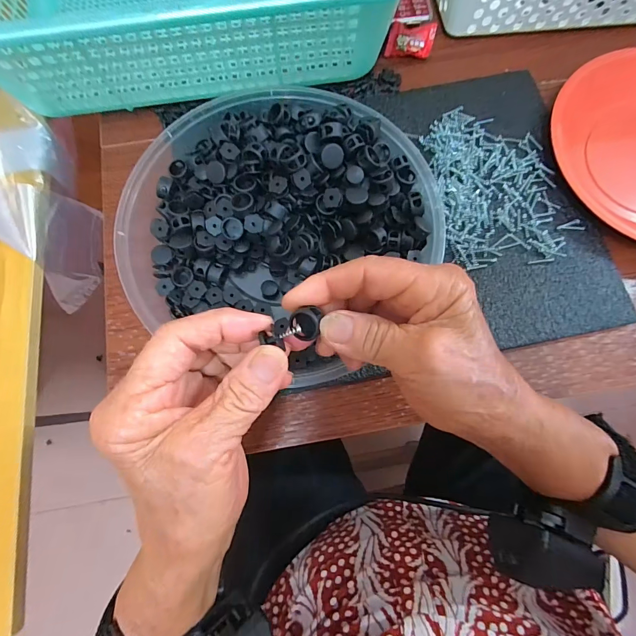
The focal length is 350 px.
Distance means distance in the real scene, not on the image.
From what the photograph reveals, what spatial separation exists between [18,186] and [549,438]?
431 millimetres

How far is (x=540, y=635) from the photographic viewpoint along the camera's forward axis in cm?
23.2

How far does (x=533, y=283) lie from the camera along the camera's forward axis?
285 millimetres

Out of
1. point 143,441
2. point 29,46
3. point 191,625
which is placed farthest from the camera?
point 29,46

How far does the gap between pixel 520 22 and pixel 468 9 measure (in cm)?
5.7

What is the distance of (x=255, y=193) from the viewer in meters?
0.266

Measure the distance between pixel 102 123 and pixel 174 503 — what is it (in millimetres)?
350

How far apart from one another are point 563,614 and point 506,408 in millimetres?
218

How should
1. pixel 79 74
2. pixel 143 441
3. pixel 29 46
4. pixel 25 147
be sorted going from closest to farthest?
1. pixel 143 441
2. pixel 29 46
3. pixel 79 74
4. pixel 25 147

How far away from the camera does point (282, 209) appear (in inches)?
10.06

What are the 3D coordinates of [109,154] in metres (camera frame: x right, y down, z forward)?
(-0.194, -0.152, 0.330)

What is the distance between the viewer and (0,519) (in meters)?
0.250

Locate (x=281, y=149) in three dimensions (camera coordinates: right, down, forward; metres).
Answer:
(-0.025, -0.117, 0.246)

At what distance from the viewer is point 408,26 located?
1.108 ft

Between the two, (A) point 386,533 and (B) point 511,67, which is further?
(B) point 511,67

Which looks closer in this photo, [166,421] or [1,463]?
[166,421]

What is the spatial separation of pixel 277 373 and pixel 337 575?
21.8 centimetres

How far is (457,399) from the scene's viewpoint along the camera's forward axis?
161 mm

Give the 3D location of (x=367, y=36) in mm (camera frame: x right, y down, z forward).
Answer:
(40, -229, 289)

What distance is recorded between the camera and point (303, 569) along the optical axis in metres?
0.302

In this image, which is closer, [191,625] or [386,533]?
[191,625]

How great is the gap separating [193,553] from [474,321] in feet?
0.533

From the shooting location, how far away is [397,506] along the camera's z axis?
12.99 inches
